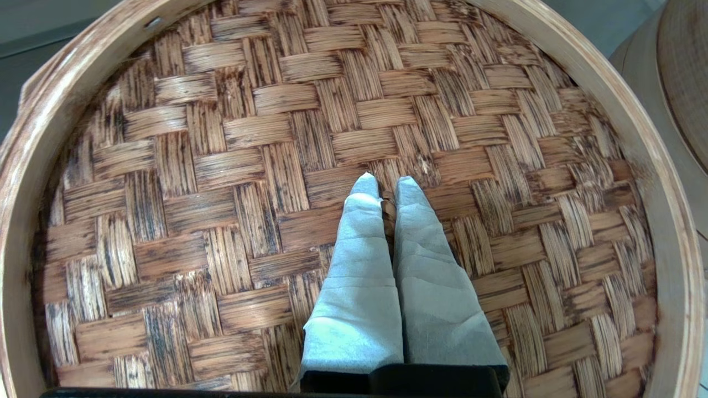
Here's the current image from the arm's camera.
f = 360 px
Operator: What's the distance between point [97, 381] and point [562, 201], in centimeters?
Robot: It's about 17.9 centimeters.
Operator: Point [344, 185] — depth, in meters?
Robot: I'd say 0.136 meters.
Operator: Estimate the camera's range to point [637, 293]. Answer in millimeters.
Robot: Depth: 143 millimeters.
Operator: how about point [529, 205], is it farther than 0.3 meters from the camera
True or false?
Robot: False.
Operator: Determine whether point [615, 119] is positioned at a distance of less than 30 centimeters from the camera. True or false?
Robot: True.
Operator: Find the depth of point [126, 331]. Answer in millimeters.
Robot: Somewhere near 117 millimeters.
